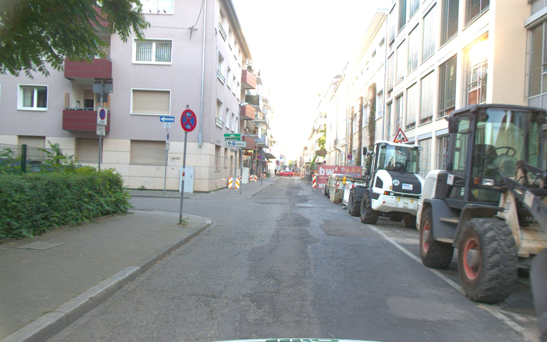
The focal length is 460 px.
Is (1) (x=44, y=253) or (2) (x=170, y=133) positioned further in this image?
(2) (x=170, y=133)

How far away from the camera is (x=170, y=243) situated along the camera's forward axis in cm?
977

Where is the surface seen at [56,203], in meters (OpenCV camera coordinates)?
(-4.57, 0.68, 9.49)

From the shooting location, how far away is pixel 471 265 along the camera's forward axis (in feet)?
20.0

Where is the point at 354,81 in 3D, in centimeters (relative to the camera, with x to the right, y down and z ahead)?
(884, -949, 5289)

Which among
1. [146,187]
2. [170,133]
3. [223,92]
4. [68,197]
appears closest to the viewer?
[68,197]

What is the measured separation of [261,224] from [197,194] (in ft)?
42.1

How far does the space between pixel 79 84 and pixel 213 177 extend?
925 cm

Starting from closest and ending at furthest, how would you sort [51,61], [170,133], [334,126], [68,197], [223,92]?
[68,197] → [51,61] → [170,133] → [223,92] → [334,126]

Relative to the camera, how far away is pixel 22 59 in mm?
11280

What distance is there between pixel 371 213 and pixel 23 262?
9659 mm

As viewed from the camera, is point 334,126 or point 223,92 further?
point 334,126

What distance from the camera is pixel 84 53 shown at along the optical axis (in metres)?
11.0

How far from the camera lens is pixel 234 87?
3696cm

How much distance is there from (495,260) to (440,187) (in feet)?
9.17

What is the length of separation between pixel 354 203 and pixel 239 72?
25.3m

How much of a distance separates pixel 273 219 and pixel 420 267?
7887mm

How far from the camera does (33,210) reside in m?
8.57

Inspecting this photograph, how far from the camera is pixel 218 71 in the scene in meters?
28.0

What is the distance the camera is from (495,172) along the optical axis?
690 centimetres

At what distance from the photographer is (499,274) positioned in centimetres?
541

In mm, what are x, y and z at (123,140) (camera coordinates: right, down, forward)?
(-8858, -1499, 26432)

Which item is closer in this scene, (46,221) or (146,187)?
(46,221)
